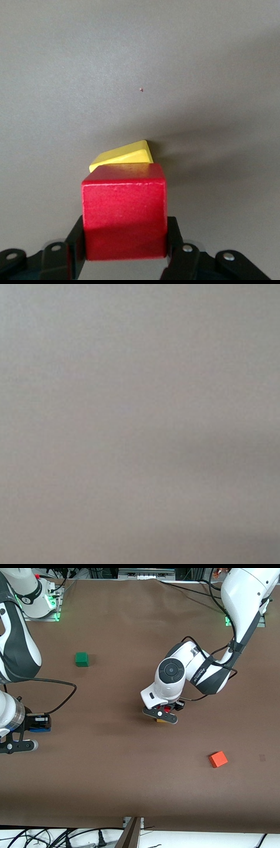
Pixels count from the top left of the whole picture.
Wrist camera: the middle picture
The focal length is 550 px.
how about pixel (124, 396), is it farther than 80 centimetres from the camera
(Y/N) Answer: N
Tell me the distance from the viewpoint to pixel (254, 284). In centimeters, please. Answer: 39
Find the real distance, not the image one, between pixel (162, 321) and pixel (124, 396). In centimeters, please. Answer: 6
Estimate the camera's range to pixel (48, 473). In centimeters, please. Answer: 41
